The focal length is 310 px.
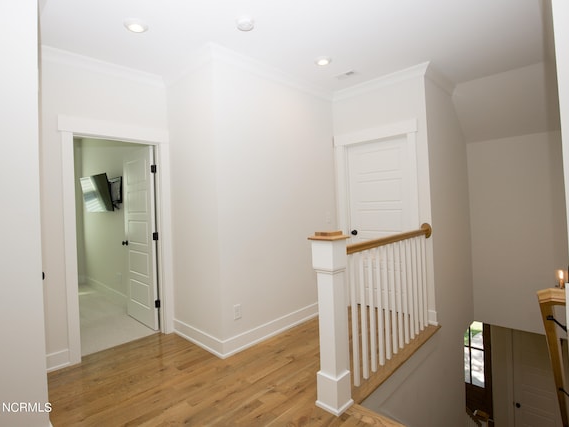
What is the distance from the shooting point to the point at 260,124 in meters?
3.11

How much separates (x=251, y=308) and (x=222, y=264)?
1.82 ft

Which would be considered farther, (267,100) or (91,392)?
(267,100)

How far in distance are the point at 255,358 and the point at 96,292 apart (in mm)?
3721

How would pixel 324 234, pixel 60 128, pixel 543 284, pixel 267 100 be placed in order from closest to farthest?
pixel 324 234, pixel 60 128, pixel 267 100, pixel 543 284

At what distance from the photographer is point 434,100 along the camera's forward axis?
3520mm

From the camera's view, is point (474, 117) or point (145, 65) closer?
point (145, 65)

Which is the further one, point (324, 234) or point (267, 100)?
point (267, 100)

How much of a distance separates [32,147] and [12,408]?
1218 mm

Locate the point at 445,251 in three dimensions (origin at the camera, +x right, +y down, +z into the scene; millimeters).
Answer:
(1872, 442, 3652)

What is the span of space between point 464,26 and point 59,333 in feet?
14.0

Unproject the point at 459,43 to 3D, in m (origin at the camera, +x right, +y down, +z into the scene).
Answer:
(1.61, -1.56, 2.89)

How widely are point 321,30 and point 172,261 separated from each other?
2607mm

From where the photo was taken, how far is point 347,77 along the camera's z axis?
3.53 metres

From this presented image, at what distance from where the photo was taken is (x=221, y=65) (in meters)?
2.77

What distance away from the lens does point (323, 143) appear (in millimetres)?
3883

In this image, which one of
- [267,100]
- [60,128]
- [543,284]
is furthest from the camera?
[543,284]

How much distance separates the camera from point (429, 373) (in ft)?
10.4

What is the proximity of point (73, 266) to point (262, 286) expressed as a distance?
5.55 feet

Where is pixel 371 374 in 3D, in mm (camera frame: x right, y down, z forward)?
(668, 1237, 2408)

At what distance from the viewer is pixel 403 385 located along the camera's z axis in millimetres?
2702

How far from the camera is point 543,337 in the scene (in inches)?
207

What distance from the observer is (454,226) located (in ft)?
12.9
